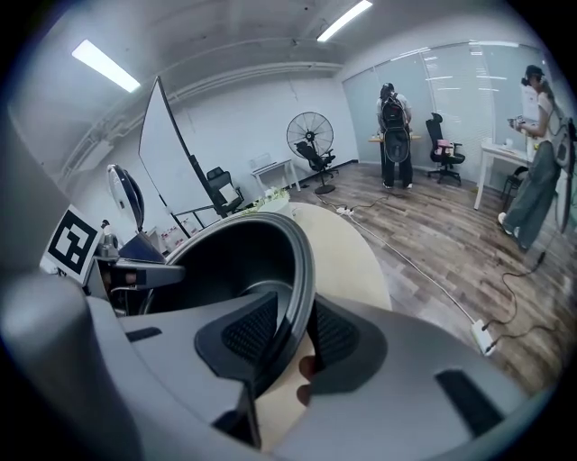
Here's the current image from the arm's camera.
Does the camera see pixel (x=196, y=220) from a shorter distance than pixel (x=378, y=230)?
No
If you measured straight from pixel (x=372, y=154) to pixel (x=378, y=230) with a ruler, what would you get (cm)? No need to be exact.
286 centimeters
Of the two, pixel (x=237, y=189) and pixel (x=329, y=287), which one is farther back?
Pixel (x=237, y=189)
